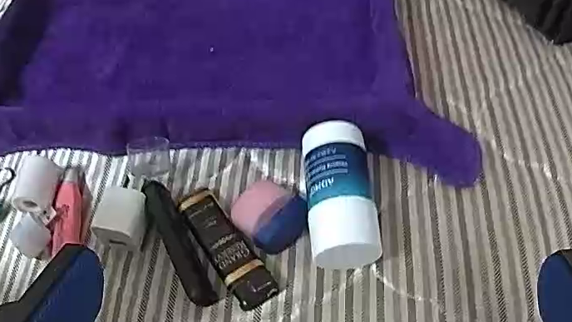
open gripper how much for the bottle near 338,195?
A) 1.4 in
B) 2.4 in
A
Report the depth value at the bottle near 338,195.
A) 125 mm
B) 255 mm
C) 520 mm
B
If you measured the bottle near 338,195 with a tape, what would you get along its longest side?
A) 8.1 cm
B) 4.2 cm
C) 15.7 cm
A
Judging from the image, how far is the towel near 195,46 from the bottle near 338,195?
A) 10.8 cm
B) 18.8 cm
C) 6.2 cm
B
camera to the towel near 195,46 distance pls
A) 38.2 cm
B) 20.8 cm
A
